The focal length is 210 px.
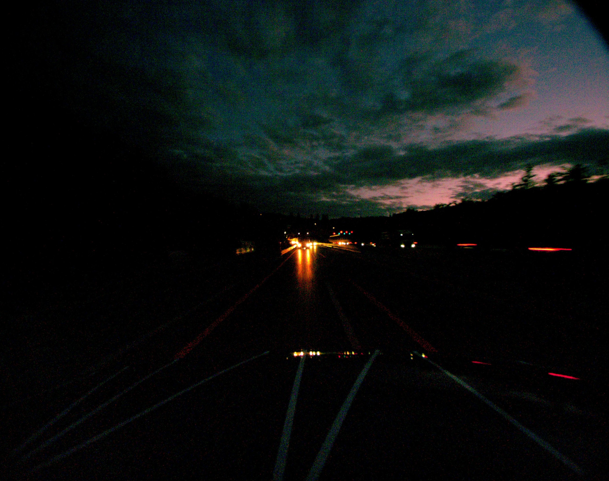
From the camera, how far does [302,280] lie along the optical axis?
29.8 feet

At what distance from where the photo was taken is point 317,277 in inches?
387

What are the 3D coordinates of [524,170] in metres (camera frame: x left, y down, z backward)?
(-45.39, -15.01, -44.31)

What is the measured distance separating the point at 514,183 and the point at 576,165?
10.5m

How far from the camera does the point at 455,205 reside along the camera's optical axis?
68877 millimetres

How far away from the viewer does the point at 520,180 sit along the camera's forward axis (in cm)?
4619

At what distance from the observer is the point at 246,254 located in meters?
30.5

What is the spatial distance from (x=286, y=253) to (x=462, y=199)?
6122 centimetres

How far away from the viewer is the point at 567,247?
1752 centimetres

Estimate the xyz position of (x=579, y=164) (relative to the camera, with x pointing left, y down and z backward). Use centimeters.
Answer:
(-4718, -1345, -3682)

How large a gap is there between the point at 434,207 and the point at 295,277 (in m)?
77.2

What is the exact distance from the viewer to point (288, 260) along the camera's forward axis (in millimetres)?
18862

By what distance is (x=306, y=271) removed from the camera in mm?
11817

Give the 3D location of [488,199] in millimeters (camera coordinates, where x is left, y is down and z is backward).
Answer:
(-48982, -11611, -57213)

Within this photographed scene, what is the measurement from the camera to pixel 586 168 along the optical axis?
34.2m
